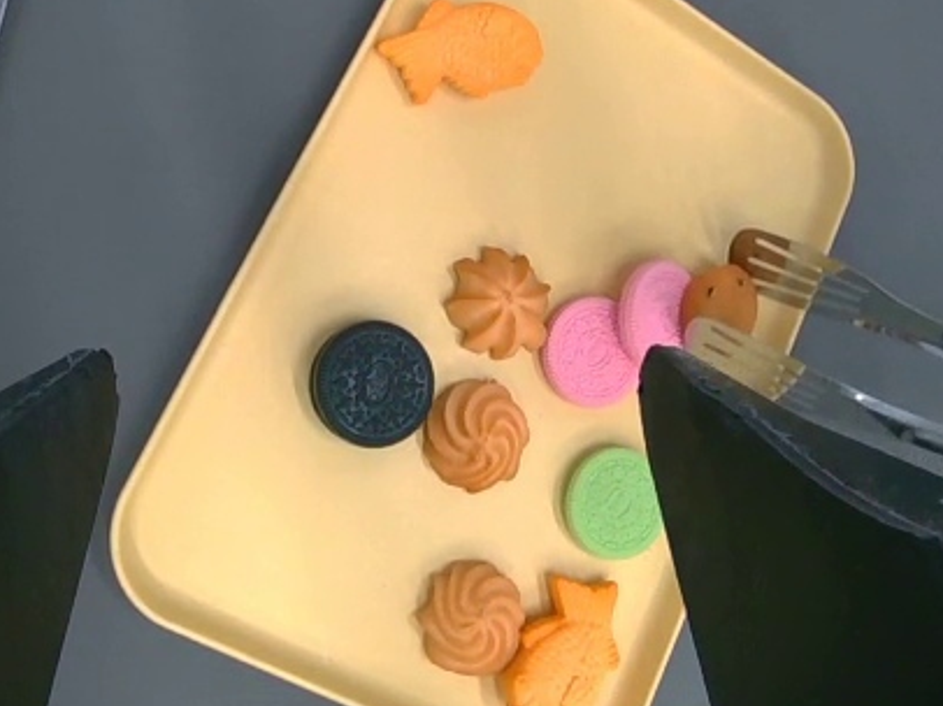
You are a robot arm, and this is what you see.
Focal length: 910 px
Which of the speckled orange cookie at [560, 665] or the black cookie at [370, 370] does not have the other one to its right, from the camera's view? the speckled orange cookie
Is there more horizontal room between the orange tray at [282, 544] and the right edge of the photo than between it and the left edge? yes
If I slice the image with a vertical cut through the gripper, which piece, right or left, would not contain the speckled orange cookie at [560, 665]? left
